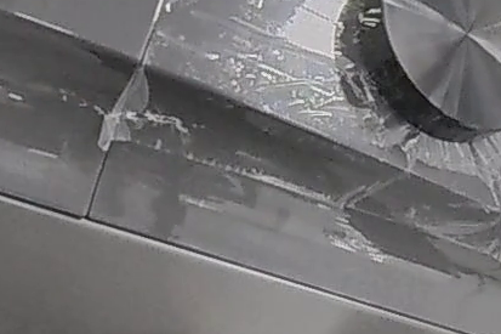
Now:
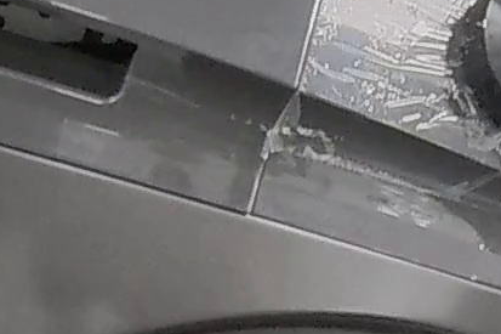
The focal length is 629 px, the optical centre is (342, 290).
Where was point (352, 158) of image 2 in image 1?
[218, 153]
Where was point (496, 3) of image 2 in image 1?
out of view
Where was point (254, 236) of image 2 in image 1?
[94, 244]
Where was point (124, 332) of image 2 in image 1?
out of view
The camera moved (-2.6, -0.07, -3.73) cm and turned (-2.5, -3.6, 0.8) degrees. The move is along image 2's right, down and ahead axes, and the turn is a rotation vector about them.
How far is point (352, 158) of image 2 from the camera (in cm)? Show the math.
In image 1: (218, 153)
Lens distortion: small
Corrected for the turn = (218, 153) rotated by (2.5, 3.6, -0.8) degrees = (255, 127)
Parallax in x = 255 − 352 = -97 px
Pixels from centre = 255 − 342 = -87 px
Depth = (focal length × move right − pixels from centre × move ahead) ÷ parallax = (629 × (-2.6) − (-87) × (-3.73)) ÷ (-97) = (-1635.4 − 324.51) ÷ (-97) = -1959.91 ÷ (-97) = 20.2 cm
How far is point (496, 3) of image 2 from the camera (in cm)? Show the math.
In image 1: out of view, so can't triangulate
Estimated depth ≈ 19.4 cm
